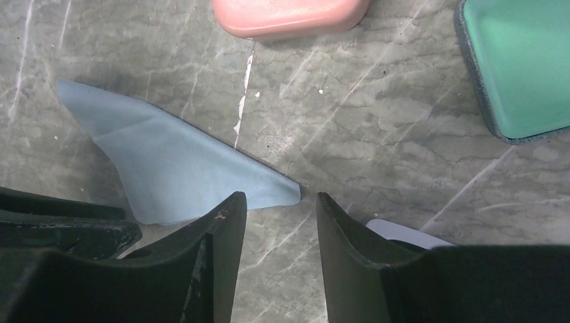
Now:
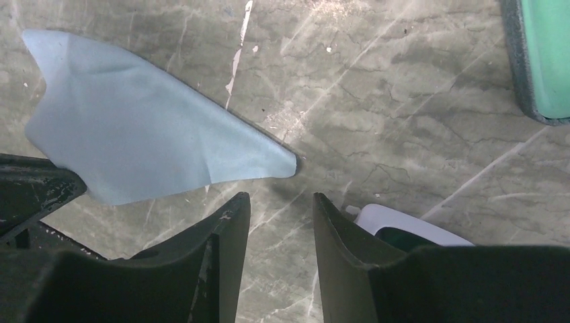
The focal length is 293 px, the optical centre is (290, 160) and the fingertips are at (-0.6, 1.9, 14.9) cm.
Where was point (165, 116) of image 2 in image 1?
[184, 157]
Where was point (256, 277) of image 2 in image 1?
[272, 300]
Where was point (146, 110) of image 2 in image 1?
[164, 153]
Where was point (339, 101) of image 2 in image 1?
[333, 134]
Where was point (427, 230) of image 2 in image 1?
[427, 240]
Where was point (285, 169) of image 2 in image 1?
[291, 197]
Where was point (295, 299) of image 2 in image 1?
[310, 319]
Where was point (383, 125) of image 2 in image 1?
[374, 152]
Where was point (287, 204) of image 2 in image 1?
[295, 229]
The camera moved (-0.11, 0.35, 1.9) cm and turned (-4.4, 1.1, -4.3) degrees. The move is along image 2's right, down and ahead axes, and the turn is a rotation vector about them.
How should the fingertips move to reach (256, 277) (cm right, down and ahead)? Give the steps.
Same point in image 1: (272, 300)
Lens distortion: small
Without the rotation = (272, 300) rotated by (4.4, -1.1, 4.3) degrees = (258, 272)
Shift in y = 272 − 277 = -5 px, too small to triangulate
Depth by eye ≈ 19.2 cm
Right of the camera = (x − centre x) × depth / focal length = (256 − 290) × 19.2 / 293 = -2.2 cm
Down from the camera = (y − centre y) × depth / focal length = (277 − 160) × 19.2 / 293 = 7.7 cm
Offset = (right, down, depth) − fingertips = (-2.2, 7.7, 19.2) − (-0.6, 1.9, 14.9) = (-1.6, 5.8, 4.3) cm
Is that point where the fingertips would close? no
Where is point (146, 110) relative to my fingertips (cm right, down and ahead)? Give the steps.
Same point in image 1: (164, 153)
Lens distortion: small, but the shift is too small to rely on once the turn is undone
Depth by eye ≈ 16.2 cm
Right of the camera = (x − centre x) × depth / focal length = (146 − 290) × 16.2 / 293 = -8.0 cm
Down from the camera = (y − centre y) × depth / focal length = (110 − 160) × 16.2 / 293 = -2.8 cm
Offset = (right, down, depth) − fingertips = (-8.0, -2.8, 16.2) − (-0.6, 1.9, 14.9) = (-7.4, -4.7, 1.3) cm
Is that point where the fingertips would close? no
